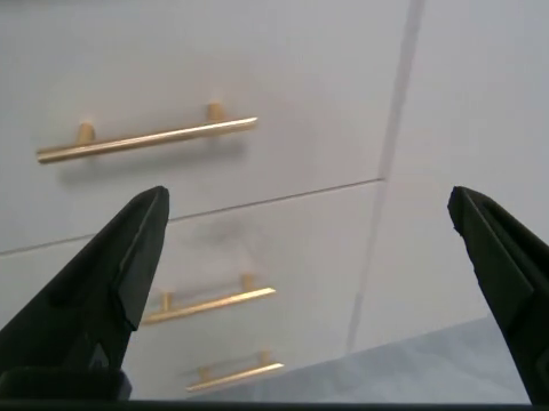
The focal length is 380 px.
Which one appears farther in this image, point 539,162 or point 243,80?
point 539,162

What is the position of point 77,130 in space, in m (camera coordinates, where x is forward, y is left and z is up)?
(0.239, 0.125, 0.048)

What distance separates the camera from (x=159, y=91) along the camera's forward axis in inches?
9.23

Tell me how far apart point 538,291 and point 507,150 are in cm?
32.5

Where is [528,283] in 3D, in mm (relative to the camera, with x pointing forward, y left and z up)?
(84, -58, -18)

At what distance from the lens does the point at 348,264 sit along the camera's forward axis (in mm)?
422

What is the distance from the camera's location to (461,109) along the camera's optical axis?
0.30m

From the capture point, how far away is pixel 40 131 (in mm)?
234

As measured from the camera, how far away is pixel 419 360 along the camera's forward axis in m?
0.74

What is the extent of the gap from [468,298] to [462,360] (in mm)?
185

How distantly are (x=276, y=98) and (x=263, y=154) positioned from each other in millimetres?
47

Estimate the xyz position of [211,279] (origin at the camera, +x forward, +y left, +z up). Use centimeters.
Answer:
(37.8, 6.3, -7.4)

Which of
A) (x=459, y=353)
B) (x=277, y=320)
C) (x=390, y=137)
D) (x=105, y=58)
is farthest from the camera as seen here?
(x=459, y=353)

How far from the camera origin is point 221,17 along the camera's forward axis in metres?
0.21

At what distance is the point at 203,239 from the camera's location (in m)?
0.34

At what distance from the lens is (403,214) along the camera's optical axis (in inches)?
15.10

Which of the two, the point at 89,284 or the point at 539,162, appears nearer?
the point at 89,284

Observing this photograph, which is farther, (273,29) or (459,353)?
(459,353)

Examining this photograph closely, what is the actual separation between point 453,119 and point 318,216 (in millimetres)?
144

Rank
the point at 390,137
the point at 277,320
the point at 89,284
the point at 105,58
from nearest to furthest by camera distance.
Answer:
1. the point at 89,284
2. the point at 105,58
3. the point at 390,137
4. the point at 277,320

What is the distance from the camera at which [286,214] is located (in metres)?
0.34

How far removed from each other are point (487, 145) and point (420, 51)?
0.14 meters

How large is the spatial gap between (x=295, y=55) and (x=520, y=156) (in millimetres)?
267
